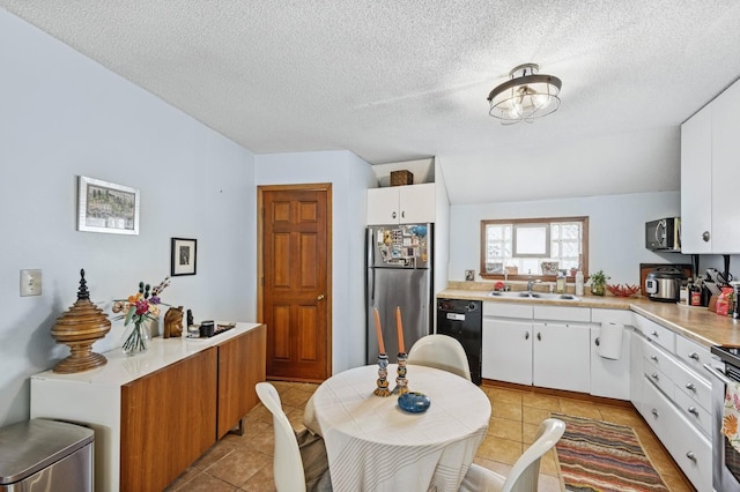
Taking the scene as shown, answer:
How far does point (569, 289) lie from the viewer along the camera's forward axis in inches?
145

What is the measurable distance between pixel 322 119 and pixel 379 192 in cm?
126

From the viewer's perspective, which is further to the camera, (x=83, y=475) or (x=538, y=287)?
(x=538, y=287)

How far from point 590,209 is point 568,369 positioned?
5.63ft

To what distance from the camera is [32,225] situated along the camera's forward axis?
163 cm

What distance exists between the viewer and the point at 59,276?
175cm

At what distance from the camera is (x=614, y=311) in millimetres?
2955

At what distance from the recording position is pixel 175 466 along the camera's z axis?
1810mm

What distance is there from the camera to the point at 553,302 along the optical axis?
3.12m

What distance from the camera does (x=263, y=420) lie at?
2693 mm

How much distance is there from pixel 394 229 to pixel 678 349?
238cm

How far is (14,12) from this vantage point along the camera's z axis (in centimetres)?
154

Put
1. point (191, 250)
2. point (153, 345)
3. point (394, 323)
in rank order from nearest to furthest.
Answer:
point (153, 345)
point (191, 250)
point (394, 323)

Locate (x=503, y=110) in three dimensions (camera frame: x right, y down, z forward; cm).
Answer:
(86, -88, 216)

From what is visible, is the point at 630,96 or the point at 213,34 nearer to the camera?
the point at 213,34

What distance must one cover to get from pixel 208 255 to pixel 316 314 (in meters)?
1.20

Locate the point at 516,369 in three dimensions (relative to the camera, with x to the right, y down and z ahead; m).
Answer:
(1.43, 1.20, 3.27)

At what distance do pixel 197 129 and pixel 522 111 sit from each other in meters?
2.44

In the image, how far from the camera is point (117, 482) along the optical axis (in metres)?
1.52

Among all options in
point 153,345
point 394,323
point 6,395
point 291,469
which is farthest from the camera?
point 394,323

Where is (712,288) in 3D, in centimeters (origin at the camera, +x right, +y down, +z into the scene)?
(273, 34, 266)

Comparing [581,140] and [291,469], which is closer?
[291,469]

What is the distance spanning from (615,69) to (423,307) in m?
2.43
